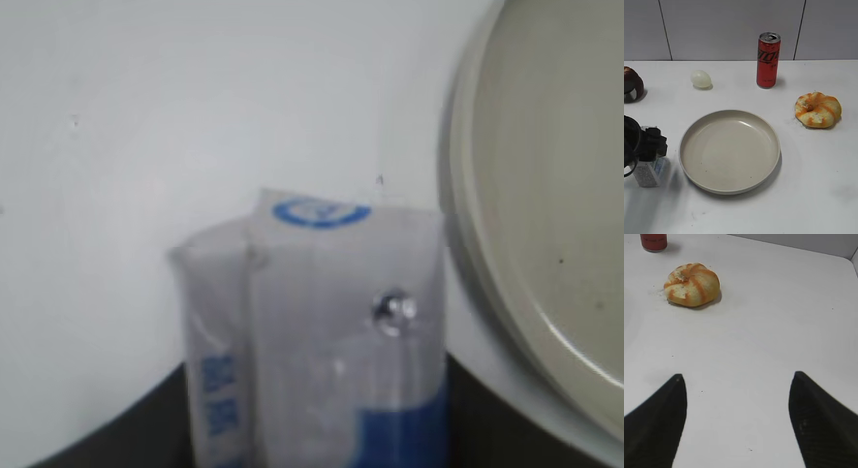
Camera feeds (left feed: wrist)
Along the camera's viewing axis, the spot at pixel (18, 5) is 5 in out.
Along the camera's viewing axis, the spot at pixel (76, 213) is 5 in out.
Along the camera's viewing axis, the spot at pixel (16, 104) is 5 in out.
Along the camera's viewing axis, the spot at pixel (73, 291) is 5 in out.
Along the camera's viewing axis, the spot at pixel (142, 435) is 3 in out.
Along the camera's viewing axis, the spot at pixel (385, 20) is 6 in out.
